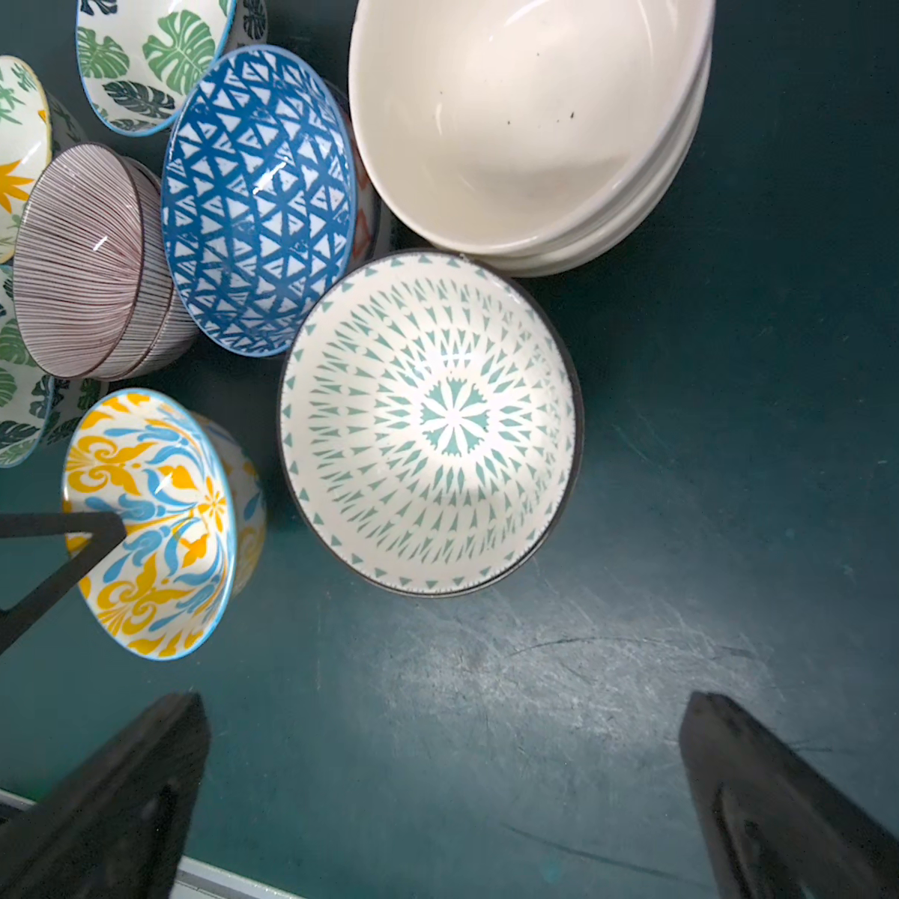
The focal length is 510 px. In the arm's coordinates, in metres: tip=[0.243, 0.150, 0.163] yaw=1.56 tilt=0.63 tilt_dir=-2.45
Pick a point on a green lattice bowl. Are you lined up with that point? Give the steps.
Green lattice bowl: at (429, 404)
Spot straight below the gripper: (571, 558)
Error right in the image ≈ -0.059 m
Error up in the image ≈ 0.067 m
Image right, in the arm's axes = (cos(yaw), sin(yaw)) = (cos(1.56), sin(1.56)) = (0.011, 1.000)
Image up, in the arm's axes = (-sin(yaw), cos(yaw)) = (-1.000, 0.011)
Move = error right * image right + error up * image up = -0.059 * (0.011, 1.000) + 0.067 * (-1.000, 0.011) = (-0.068, -0.058) m
Target = tip + move = (0.243, 0.150) + (-0.068, -0.058) = (0.175, 0.092) m
Length of the move = sqrt((-0.068)^2 + (-0.058)^2) = 0.089 m
Lined up (within 0.02 m)? 0.089 >= 0.02, so no
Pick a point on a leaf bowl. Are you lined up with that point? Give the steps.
Leaf bowl: at (150, 45)
Spot straight below the gripper: (571, 558)
Error right in the image ≈ -0.242 m
Error up in the image ≈ 0.272 m
Image right, in the arm's axes = (cos(yaw), sin(yaw)) = (cos(1.56), sin(1.56)) = (0.011, 1.000)
Image up, in the arm's axes = (-sin(yaw), cos(yaw)) = (-1.000, 0.011)
Move = error right * image right + error up * image up = -0.242 * (0.011, 1.000) + 0.272 * (-1.000, 0.011) = (-0.275, -0.239) m
Target = tip + move = (0.243, 0.150) + (-0.275, -0.239) = (-0.032, -0.089) m
Length of the move = sqrt((-0.275)^2 + (-0.239)^2) = 0.364 m
Lined up (within 0.02 m)? 0.364 >= 0.02, so no
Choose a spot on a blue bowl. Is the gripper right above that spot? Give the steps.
Blue bowl: at (260, 182)
Spot straight below the gripper: (571, 558)
Error right in the image ≈ -0.151 m
Error up in the image ≈ 0.176 m
Image right, in the arm's axes = (cos(yaw), sin(yaw)) = (cos(1.56), sin(1.56)) = (0.011, 1.000)
Image up, in the arm's axes = (-sin(yaw), cos(yaw)) = (-1.000, 0.011)
Move = error right * image right + error up * image up = -0.151 * (0.011, 1.000) + 0.176 * (-1.000, 0.011) = (-0.178, -0.149) m
Target = tip + move = (0.243, 0.150) + (-0.178, -0.149) = (0.065, 0.001) m
Length of the move = sqrt((-0.178)^2 + (-0.149)^2) = 0.232 m
Lined up (within 0.02 m)? 0.232 >= 0.02, so no
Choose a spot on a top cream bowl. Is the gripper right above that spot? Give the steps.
Top cream bowl: at (515, 101)
Spot straight below the gripper: (571, 558)
Error right in the image ≈ -0.017 m
Error up in the image ≈ 0.182 m
Image right, in the arm's axes = (cos(yaw), sin(yaw)) = (cos(1.56), sin(1.56)) = (0.011, 1.000)
Image up, in the arm's axes = (-sin(yaw), cos(yaw)) = (-1.000, 0.011)
Move = error right * image right + error up * image up = -0.017 * (0.011, 1.000) + 0.182 * (-1.000, 0.011) = (-0.182, -0.015) m
Target = tip + move = (0.243, 0.150) + (-0.182, -0.015) = (0.061, 0.135) m
Length of the move = sqrt((-0.182)^2 + (-0.015)^2) = 0.183 m
Lined up (within 0.02 m)? 0.183 >= 0.02, so no
